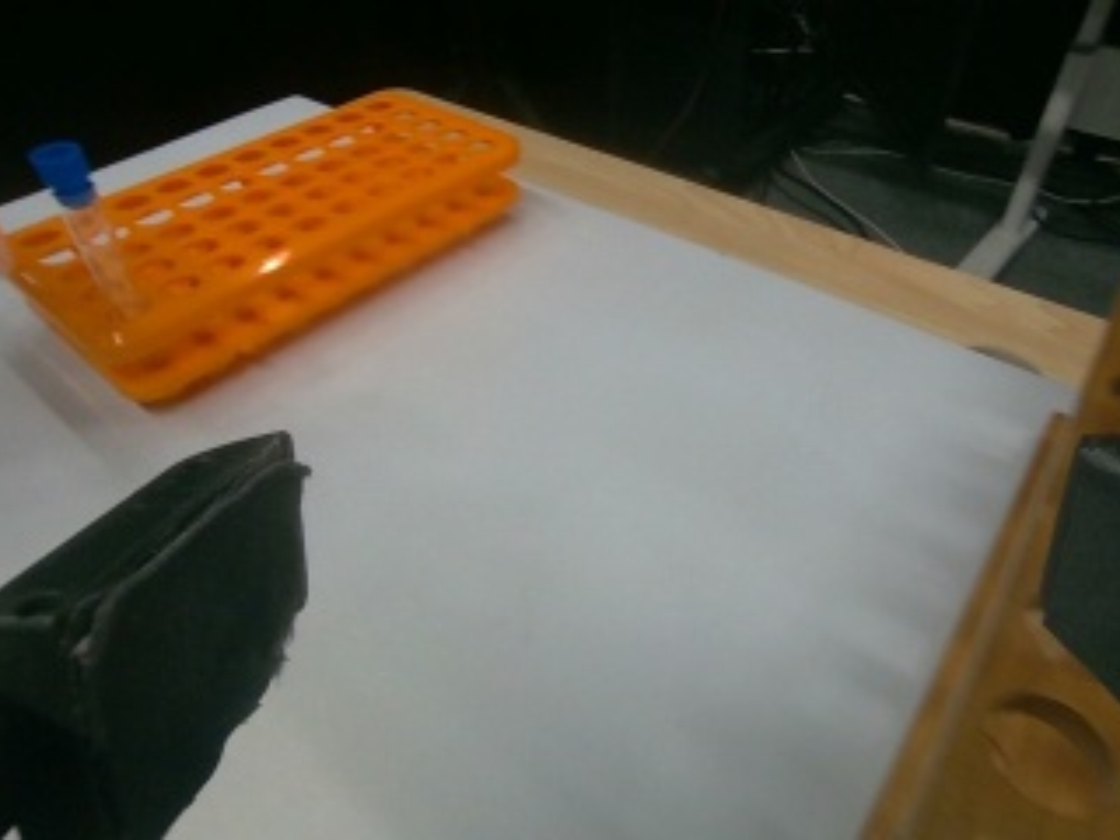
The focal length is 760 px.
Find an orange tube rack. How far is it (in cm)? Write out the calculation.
Location: (281, 225)
Opposite edges: (58, 329), (515, 153)
Apparent size = sqrt((515 - 58)^2 + (329 - 153)^2) = 490 px
Real size: about 23.7 cm
Distance = focal length * real size / apparent size = 760 * 23.7 / 490 = 36.8 cm
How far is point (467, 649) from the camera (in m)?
0.254
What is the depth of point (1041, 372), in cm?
37.9
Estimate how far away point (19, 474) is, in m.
0.314
